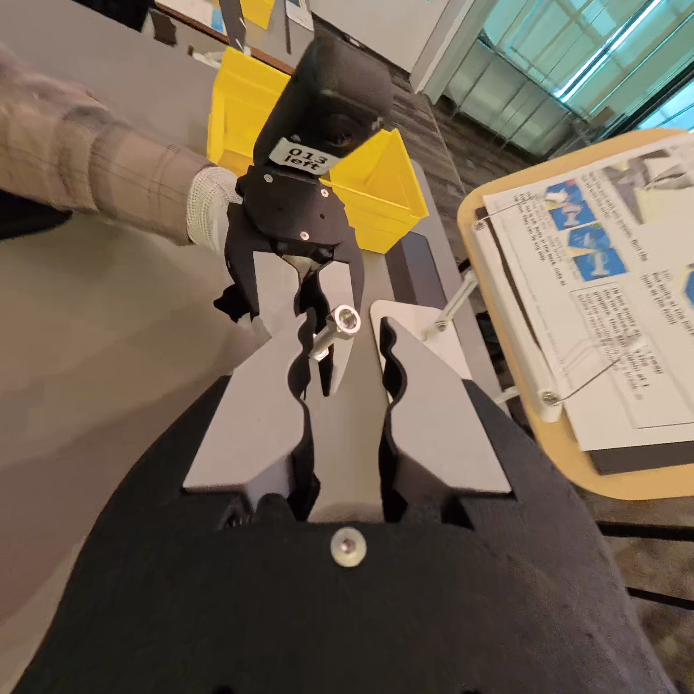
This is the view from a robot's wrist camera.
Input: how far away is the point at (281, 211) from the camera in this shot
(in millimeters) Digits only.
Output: 186
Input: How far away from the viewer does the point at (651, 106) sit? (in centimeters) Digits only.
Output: 115.9
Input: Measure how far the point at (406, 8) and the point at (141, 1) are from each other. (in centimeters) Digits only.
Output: 388.7
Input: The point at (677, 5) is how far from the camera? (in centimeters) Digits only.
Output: 371.9
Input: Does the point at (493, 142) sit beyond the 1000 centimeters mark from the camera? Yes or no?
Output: No
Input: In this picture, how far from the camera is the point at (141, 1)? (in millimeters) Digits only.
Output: 1474
